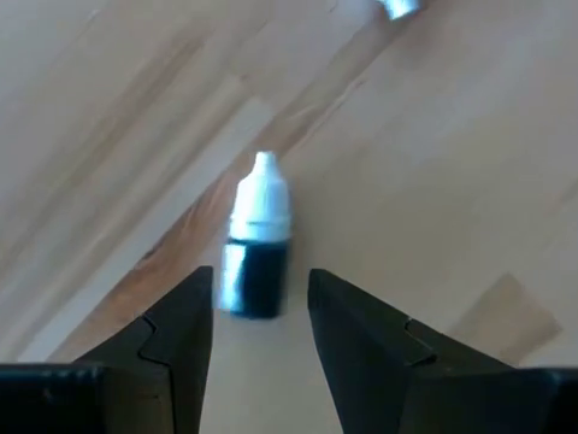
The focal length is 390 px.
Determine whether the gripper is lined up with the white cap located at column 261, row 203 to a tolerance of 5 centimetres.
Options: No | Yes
Yes
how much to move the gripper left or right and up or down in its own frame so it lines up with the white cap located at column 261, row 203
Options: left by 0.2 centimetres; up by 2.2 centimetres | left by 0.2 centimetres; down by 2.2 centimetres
left by 0.2 centimetres; up by 2.2 centimetres
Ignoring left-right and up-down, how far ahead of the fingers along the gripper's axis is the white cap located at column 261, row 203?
0.9 centimetres.
